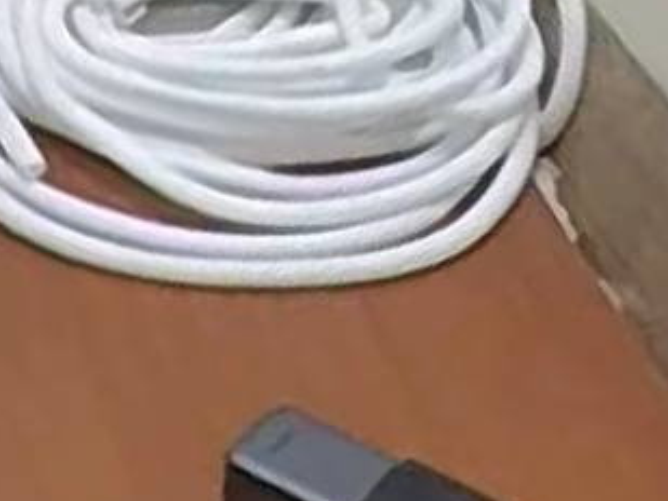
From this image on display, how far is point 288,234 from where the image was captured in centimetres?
109.3

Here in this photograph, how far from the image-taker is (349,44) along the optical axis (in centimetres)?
118.3

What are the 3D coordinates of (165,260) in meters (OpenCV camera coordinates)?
(-0.108, 0.006, 1.083)

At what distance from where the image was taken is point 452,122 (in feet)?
3.886

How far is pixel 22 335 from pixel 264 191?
0.643 ft

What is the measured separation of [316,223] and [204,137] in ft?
0.373

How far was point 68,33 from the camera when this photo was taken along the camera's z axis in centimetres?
125.6

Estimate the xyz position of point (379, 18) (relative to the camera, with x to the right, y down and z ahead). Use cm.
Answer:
(3.3, -17.1, 125.6)

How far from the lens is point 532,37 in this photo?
48.20 inches

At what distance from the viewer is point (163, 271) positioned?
1078 millimetres

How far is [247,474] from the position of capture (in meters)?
0.880

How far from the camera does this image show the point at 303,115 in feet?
3.797

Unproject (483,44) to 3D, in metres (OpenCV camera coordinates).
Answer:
(0.106, -0.148, 1.232)

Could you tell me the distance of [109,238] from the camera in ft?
3.582
